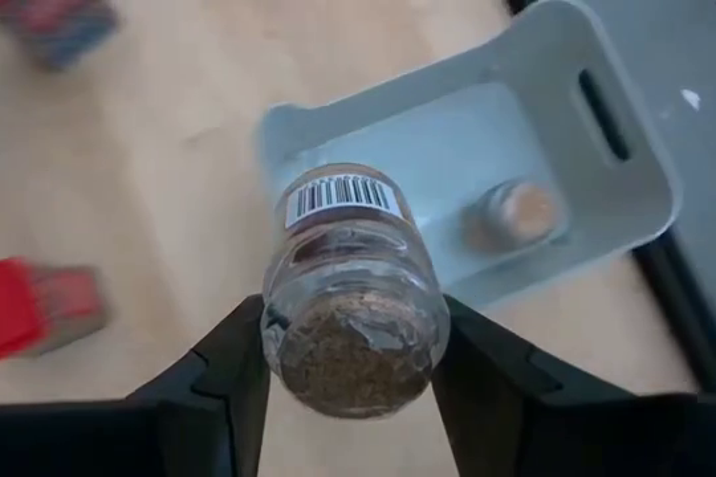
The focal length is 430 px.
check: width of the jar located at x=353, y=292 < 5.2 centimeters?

Yes

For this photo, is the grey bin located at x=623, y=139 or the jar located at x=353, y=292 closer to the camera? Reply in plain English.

The jar is closest.

